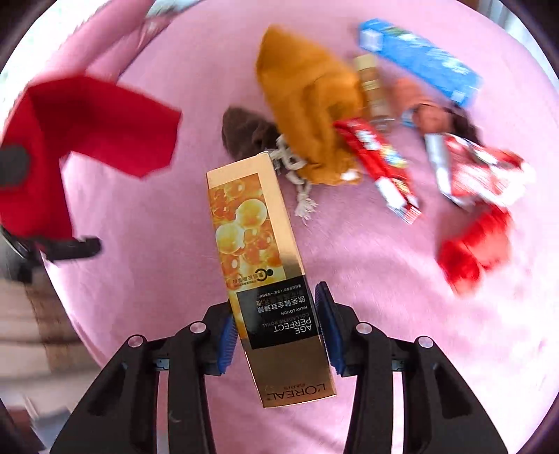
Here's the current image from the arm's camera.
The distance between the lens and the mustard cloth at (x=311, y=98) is 13 cm.
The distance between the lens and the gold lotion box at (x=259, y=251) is 10 cm.
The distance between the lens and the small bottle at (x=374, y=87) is 15 cm.
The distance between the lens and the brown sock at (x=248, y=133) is 18 cm.
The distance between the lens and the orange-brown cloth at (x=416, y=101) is 14 cm.
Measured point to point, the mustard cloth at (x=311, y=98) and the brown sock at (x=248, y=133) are 7 cm apart.
